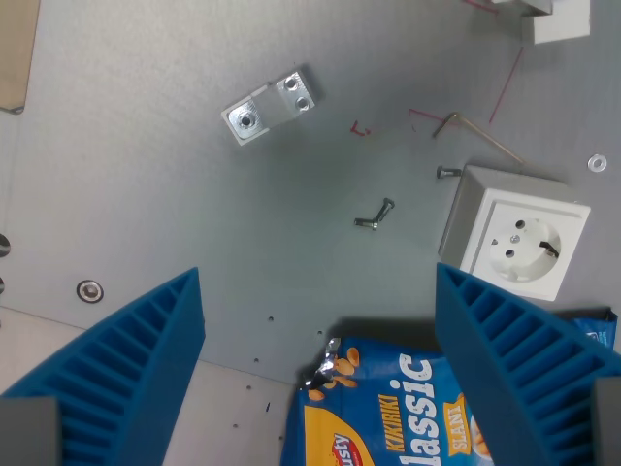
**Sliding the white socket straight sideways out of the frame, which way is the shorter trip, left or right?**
right

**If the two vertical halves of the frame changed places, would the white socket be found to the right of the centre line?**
no

